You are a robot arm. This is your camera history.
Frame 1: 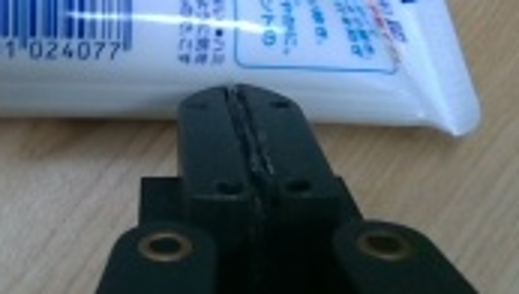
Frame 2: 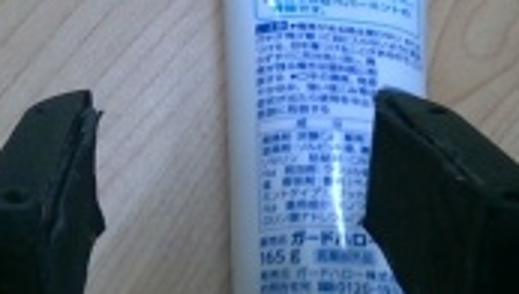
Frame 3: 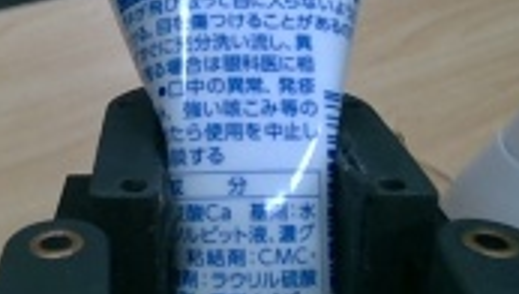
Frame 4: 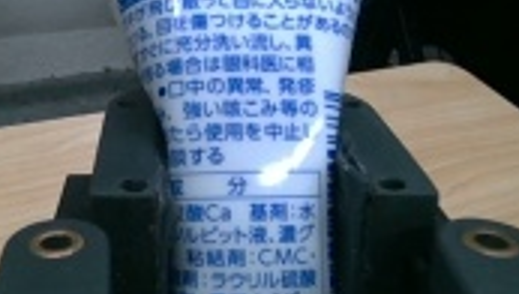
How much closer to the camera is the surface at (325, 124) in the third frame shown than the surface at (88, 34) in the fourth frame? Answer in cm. 141.5
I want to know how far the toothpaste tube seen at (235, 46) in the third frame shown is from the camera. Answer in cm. 8.4
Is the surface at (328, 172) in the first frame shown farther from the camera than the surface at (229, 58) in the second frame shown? no
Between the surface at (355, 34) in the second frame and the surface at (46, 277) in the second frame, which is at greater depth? surface at (355, 34) in the second frame
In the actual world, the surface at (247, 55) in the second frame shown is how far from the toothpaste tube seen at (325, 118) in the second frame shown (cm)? 2.4
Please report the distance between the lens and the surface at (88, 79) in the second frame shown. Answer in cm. 16.2
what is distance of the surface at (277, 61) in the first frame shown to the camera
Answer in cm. 10.9
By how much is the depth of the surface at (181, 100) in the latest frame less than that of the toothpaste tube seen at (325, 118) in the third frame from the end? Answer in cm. 5.5
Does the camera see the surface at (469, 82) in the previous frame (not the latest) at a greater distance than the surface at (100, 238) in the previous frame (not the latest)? yes
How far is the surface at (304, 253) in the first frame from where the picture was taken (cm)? 7.7
